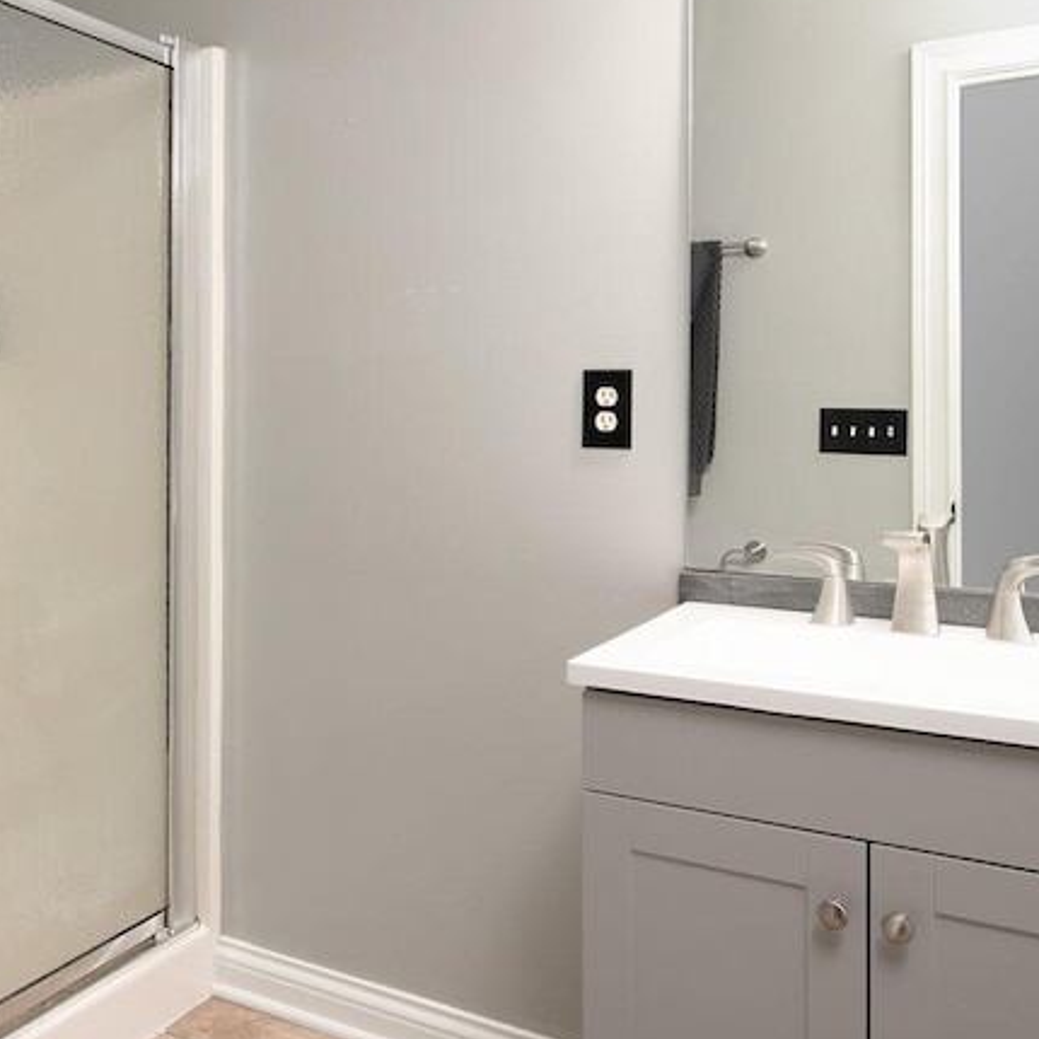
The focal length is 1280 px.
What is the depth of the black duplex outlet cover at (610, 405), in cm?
202.0
